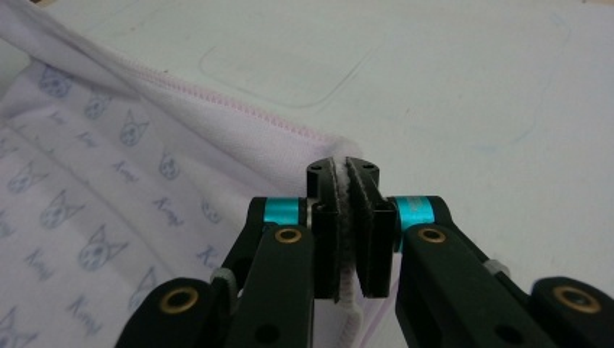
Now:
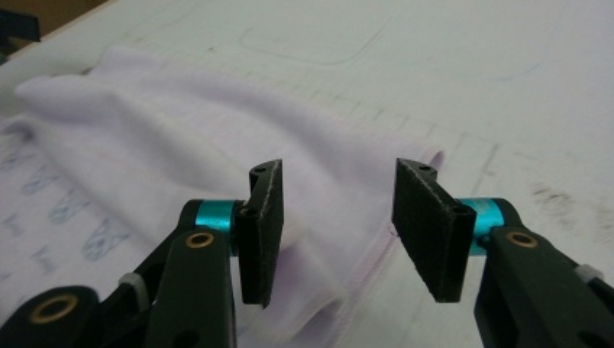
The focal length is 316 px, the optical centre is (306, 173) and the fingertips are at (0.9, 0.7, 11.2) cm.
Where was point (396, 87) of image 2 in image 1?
[368, 148]
